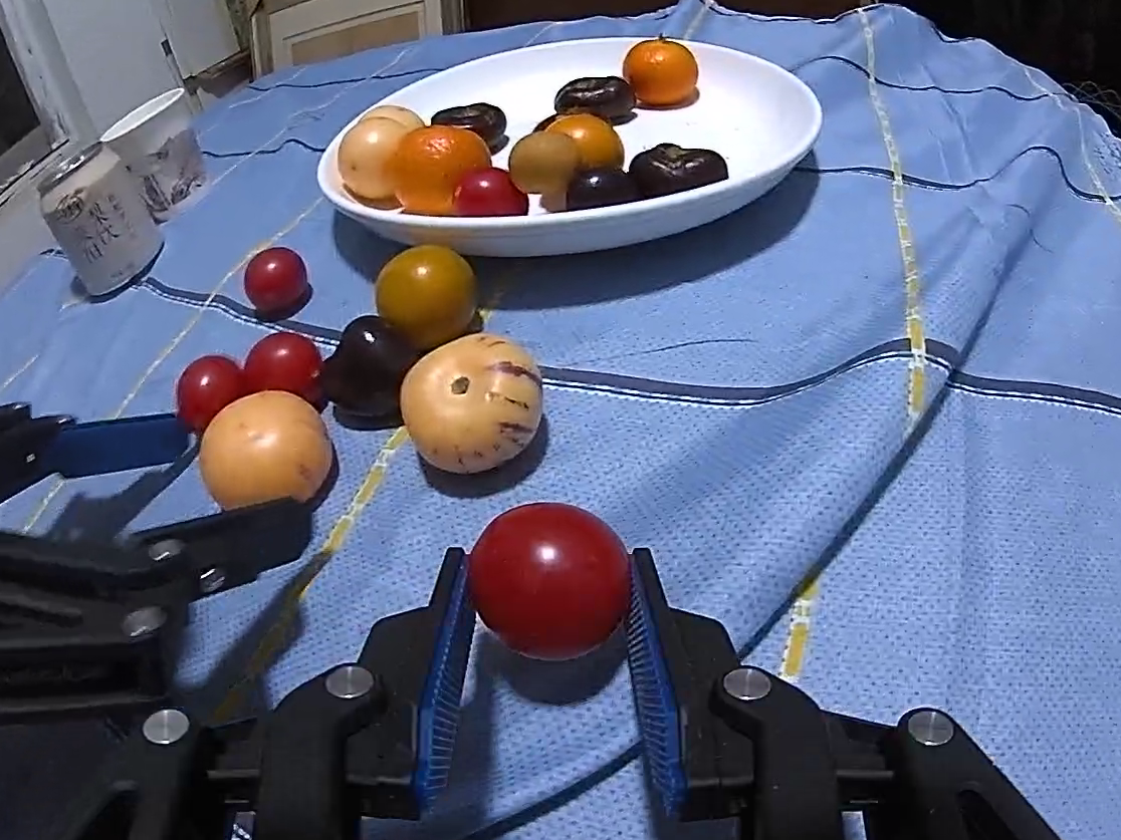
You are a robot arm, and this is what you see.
<question>Before I do anything, I need to know how wide the small round red tomato is. Give it in cm. Roughly is fine. Leave out the unit.</question>
<answer>3</answer>
